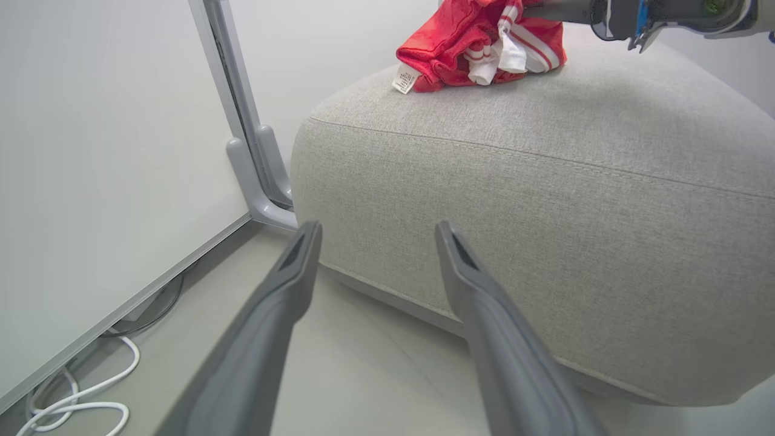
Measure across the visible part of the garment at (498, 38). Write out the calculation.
Actual size ~ 17.9 cm
Edge pixels: (397, 50), (562, 31)
Size in pixels = sqrt((562 - 397)**2 + (50 - 31)**2) = 166 px
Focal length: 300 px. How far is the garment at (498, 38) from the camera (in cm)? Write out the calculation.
Depth = focal length * actual size / size in pixels = 300 * 17.9 / 166 = 32.3 cm
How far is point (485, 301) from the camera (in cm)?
6.8
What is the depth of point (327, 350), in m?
0.47
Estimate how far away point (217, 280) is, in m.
0.60
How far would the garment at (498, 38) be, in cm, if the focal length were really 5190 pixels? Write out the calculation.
Depth = focal length * actual size / size in pixels = 5190 * 17.9 / 166 = 559.6 cm
